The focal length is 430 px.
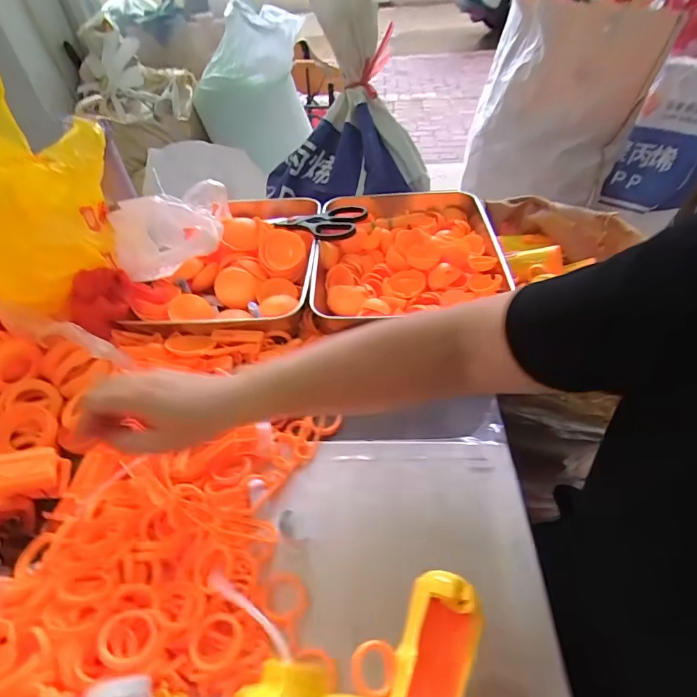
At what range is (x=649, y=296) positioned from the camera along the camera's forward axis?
0.275 meters

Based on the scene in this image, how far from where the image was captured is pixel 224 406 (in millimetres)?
332

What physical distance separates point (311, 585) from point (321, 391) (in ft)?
0.488

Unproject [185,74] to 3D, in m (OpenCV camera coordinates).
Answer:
(-0.701, -1.180, 1.839)

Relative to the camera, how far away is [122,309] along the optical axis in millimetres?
507

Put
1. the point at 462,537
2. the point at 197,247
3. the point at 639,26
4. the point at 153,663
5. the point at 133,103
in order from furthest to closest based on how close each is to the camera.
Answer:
the point at 133,103, the point at 639,26, the point at 197,247, the point at 462,537, the point at 153,663

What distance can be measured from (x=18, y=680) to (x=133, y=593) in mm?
72

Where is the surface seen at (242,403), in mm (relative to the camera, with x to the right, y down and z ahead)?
(-83, 43, 335)

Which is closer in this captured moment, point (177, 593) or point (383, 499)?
point (177, 593)

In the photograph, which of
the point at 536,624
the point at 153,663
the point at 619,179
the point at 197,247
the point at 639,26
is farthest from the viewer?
the point at 619,179

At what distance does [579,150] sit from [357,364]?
1.348 m

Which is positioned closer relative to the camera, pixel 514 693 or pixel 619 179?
pixel 514 693

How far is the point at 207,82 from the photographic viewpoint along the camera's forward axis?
166.5 cm

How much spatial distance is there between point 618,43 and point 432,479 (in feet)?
4.548

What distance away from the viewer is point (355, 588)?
32.5 cm

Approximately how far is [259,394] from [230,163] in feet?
2.294

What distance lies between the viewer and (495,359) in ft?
1.086

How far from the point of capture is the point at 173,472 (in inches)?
15.41

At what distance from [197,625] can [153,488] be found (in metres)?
0.125

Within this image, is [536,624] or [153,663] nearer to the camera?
[153,663]

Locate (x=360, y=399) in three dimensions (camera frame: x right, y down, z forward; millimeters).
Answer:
(9, 42, 346)

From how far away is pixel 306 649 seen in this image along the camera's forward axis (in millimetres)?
299

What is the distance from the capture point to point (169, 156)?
2.893 ft
